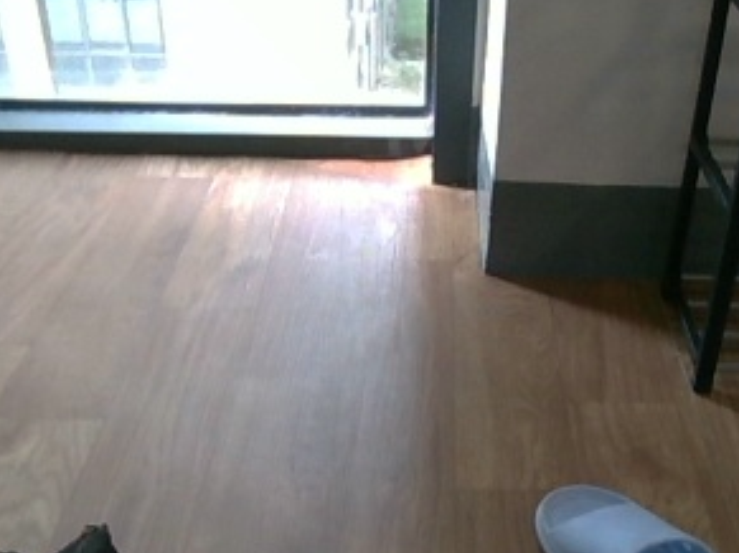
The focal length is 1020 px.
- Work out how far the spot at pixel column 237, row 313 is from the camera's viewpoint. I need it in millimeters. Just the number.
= 1102
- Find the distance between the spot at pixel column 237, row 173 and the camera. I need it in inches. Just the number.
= 57.2
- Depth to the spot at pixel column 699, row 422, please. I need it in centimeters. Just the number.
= 88.9
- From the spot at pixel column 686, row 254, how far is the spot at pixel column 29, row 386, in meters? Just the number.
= 0.720
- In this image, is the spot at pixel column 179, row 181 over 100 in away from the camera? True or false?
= False
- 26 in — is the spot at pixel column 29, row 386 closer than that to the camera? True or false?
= False
